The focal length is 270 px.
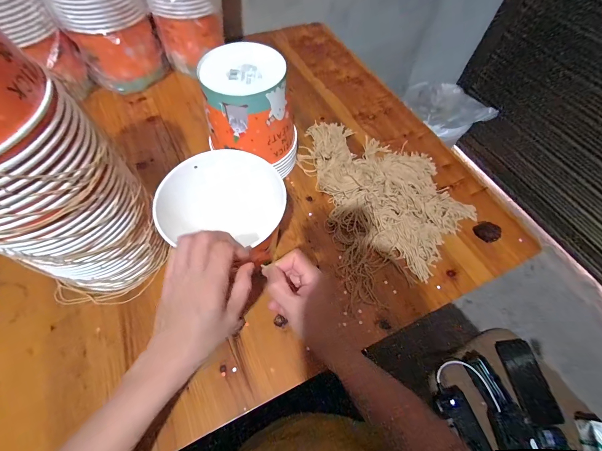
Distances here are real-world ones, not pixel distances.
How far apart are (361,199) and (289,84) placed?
0.390 meters

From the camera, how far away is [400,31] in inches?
39.93

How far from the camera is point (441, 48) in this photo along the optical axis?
1051mm

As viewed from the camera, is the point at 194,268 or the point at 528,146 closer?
the point at 194,268

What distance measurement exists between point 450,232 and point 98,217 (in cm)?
52.3

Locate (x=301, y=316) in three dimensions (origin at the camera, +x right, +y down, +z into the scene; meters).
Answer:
(0.000, 0.097, 0.286)

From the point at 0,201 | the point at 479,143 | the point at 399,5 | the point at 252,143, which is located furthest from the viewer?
the point at 479,143

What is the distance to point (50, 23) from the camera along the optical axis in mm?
514

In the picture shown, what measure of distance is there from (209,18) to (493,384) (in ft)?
3.375

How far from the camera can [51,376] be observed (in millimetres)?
359

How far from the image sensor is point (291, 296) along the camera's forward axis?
0.288 metres

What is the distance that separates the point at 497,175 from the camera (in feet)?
4.571

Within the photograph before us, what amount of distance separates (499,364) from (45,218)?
2.860 ft

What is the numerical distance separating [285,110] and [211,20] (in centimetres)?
35.1

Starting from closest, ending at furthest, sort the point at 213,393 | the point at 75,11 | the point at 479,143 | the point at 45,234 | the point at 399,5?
the point at 45,234 < the point at 213,393 < the point at 75,11 < the point at 399,5 < the point at 479,143

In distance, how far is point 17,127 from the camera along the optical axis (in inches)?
8.53

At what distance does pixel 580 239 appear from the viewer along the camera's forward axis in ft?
3.810

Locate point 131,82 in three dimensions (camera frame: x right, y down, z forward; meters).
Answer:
(-0.387, -0.325, 0.613)

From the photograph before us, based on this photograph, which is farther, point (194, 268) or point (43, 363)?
point (43, 363)

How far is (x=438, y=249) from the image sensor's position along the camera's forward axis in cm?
46.0

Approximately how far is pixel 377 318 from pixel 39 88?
1.528 ft

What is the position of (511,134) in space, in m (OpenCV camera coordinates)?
(0.939, -0.407, 1.202)

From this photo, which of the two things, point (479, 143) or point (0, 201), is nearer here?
point (0, 201)
